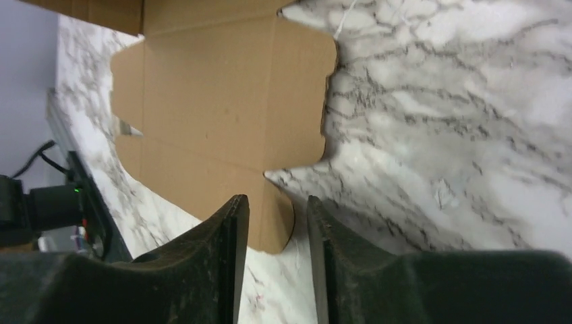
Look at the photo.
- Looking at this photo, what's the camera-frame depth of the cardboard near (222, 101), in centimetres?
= 19.7
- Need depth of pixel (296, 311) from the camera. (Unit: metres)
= 0.169
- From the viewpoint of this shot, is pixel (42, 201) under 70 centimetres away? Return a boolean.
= true
